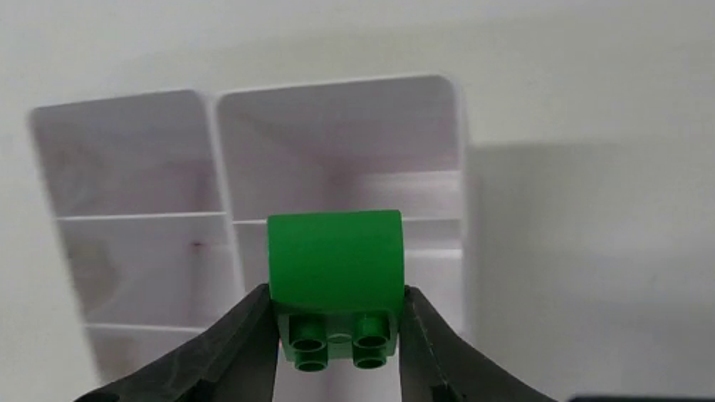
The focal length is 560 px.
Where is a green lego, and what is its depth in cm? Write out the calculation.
Location: (336, 263)
Edges: (271, 294), (403, 288)
Size in pixels = sqrt((403 - 271)^2 + (294 - 288)^2) = 132 px
Physical size ≈ 3.2 cm
Depth = focal length * physical size / size in pixels = 560 * 3.2 / 132 = 13.6 cm
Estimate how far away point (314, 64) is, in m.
0.36
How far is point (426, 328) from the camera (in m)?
0.11
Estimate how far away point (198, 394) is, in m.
0.08
